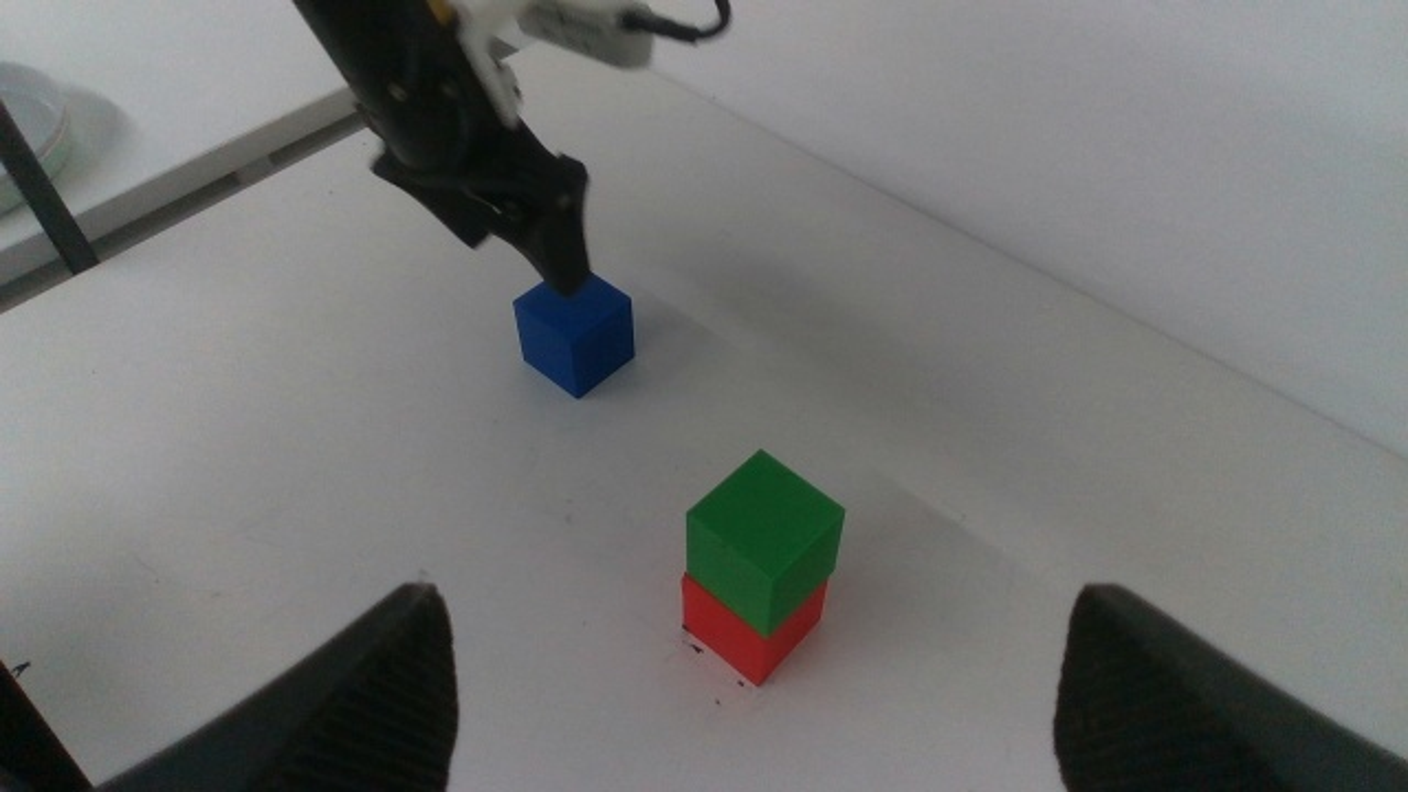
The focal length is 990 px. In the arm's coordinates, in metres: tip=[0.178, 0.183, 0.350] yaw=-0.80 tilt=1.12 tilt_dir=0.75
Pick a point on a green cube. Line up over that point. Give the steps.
Green cube: pixel (766, 531)
Where the gripper would land: below the image
Error right in the image: about 0.028 m
Error up in the image: about 0.191 m
Image right, in the arm's axes = (cos(yaw), sin(yaw)) = (cos(-0.80), sin(-0.80)) = (0.697, -0.717)
Image up, in the arm's axes = (-sin(yaw), cos(yaw)) = (0.717, 0.697)
Move = error right * image right + error up * image up = 0.028 * (0.697, -0.717) + 0.191 * (0.717, 0.697) = (0.156, 0.113) m
Target = tip + move = (0.178, 0.183) + (0.156, 0.113) = (0.334, 0.296) m
Length of the move = sqrt(0.156^2 + 0.113^2) = 0.193 m
Lined up to begin with (within 0.02 m)? 0.193 >= 0.02, so no
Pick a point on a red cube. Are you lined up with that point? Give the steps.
Red cube: pixel (744, 634)
Where the gripper would land: below the image
Error right in the image: about 0.022 m
Error up in the image: about 0.178 m
Image right, in the arm's axes = (cos(yaw), sin(yaw)) = (cos(-0.80), sin(-0.80)) = (0.697, -0.717)
Image up, in the arm's axes = (-sin(yaw), cos(yaw)) = (0.717, 0.697)
Move = error right * image right + error up * image up = 0.022 * (0.697, -0.717) + 0.178 * (0.717, 0.697) = (0.143, 0.108) m
Target = tip + move = (0.178, 0.183) + (0.143, 0.108) = (0.321, 0.291) m
Length of the move = sqrt(0.143^2 + 0.108^2) = 0.179 m
Lined up (within 0.02 m)? 0.179 >= 0.02, so no
